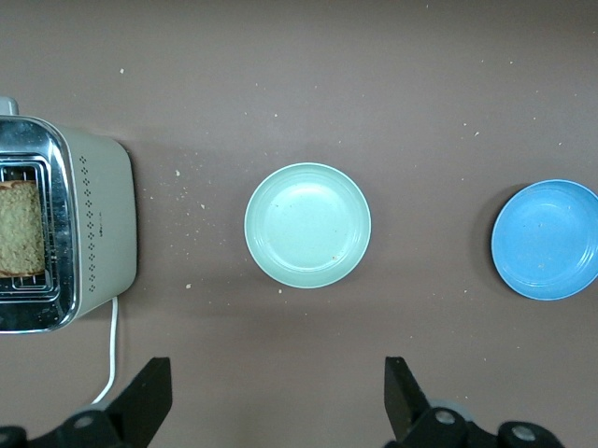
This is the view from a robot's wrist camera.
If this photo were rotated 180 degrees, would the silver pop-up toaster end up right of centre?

yes

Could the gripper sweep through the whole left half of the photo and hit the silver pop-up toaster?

yes

